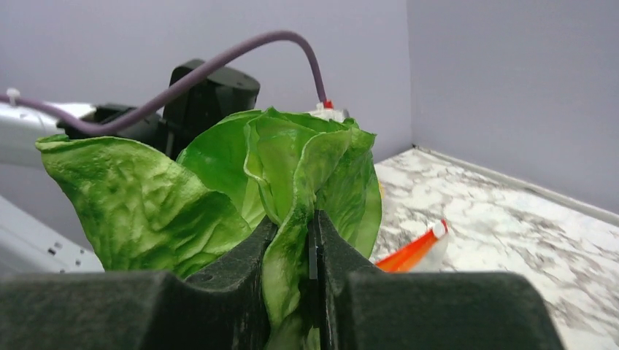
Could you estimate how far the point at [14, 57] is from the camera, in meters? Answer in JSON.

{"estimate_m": 0.490}

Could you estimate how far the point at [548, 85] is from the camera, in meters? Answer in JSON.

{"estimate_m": 0.581}

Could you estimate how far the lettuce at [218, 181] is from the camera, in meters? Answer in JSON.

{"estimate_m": 0.158}

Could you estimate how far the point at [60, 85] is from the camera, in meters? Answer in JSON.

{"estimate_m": 0.529}

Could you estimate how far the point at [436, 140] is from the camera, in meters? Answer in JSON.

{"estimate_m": 0.878}

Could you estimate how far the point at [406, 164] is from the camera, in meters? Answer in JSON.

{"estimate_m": 0.839}

